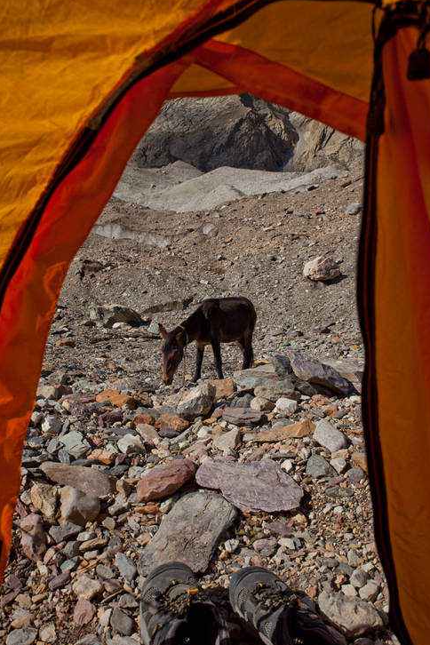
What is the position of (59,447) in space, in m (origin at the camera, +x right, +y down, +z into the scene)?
(-1.08, 0.87, 3.49)

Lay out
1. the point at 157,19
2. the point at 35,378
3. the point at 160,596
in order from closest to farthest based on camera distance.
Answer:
1. the point at 157,19
2. the point at 35,378
3. the point at 160,596

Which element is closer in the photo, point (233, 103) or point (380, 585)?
point (380, 585)

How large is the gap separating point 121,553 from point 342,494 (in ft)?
4.34

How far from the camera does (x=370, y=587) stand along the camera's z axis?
236 cm

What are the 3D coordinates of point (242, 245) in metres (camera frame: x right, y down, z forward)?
(0.81, -2.31, 15.05)

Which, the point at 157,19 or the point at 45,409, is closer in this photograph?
the point at 157,19

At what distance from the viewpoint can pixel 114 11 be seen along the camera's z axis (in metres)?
1.40

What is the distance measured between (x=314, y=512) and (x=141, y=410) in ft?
6.14

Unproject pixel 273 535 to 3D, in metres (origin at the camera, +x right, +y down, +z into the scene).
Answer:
(0.32, 1.16, 2.76)

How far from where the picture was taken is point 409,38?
1.43m

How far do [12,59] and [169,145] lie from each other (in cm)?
3280

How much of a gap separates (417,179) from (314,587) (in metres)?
1.90

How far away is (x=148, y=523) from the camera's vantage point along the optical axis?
2868mm

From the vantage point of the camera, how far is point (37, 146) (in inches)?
57.8

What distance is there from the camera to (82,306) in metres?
11.7

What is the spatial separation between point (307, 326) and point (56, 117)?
30.3ft

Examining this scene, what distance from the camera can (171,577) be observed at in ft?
7.57

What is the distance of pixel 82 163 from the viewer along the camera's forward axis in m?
1.57

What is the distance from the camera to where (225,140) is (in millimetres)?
32485

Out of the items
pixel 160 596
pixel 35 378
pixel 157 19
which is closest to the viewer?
pixel 157 19

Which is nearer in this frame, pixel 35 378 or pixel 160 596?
pixel 35 378

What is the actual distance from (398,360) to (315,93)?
3.04 feet
